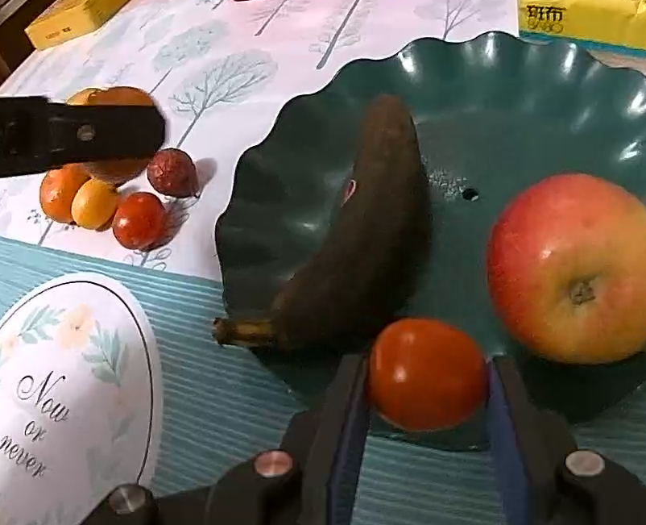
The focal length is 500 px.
Prompt: Estimate the distance between the camera and the point at [590, 354].
Response: 141 mm.

Prompt: What's the straight distance from the point at [392, 337] over to the point at [529, 153]?
Response: 164 mm.

Prompt: ok so the point at [39, 335] and the point at [39, 428], which one is further away from the camera in this shot
Response: The point at [39, 335].

Prompt: Let me know whether the point at [392, 337] is farther from the camera than 80 mm.
Response: Yep.

Prompt: Let me know the depth of the point at [316, 365].
Response: 189 mm.

